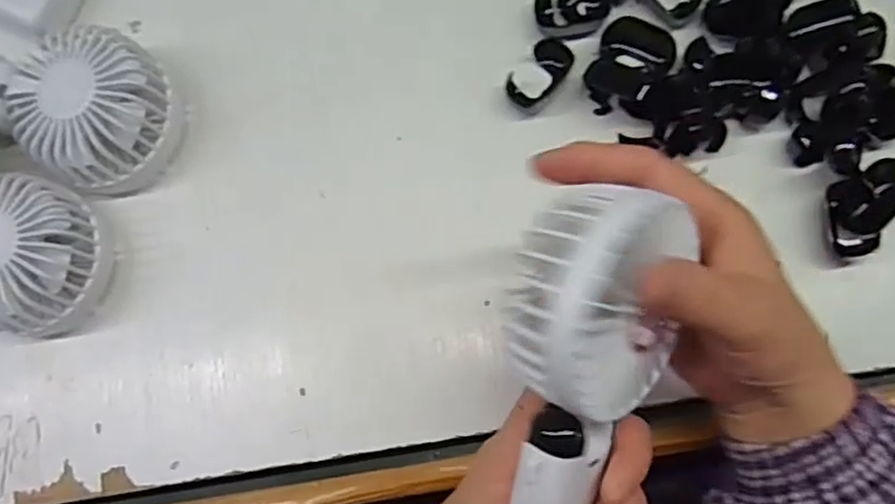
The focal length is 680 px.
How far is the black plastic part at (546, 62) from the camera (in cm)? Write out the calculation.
Edge pixels: (566, 43), (512, 104)
Actual span ≈ 4.6 cm
Apparent span = sqrt((566 - 512)^2 + (104 - 43)^2) = 81 px
Distance = focal length * actual span / apparent span = 680 * 4.6 / 81 = 38.6 cm
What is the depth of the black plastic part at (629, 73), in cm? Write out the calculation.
Edge pixels: (641, 18), (598, 115)
Actual span ≈ 6.0 cm
Apparent span = sqrt((641 - 598)^2 + (115 - 18)^2) = 106 px
Distance = focal length * actual span / apparent span = 680 * 6.0 / 106 = 38.5 cm
